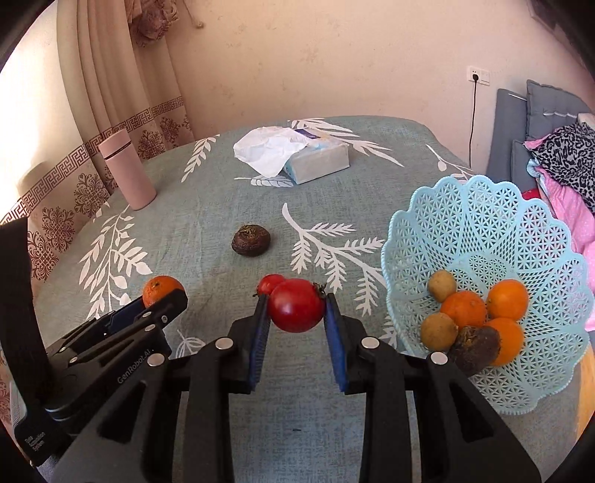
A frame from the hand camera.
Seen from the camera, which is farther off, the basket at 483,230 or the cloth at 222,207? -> The cloth.
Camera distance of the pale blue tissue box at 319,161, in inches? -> 12.1 inches.
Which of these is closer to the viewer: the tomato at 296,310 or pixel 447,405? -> Pixel 447,405.
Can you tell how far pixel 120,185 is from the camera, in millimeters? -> 337 millimeters.
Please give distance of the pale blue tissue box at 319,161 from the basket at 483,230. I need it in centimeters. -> 23.1 centimeters.
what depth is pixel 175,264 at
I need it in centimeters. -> 25.1 centimeters.
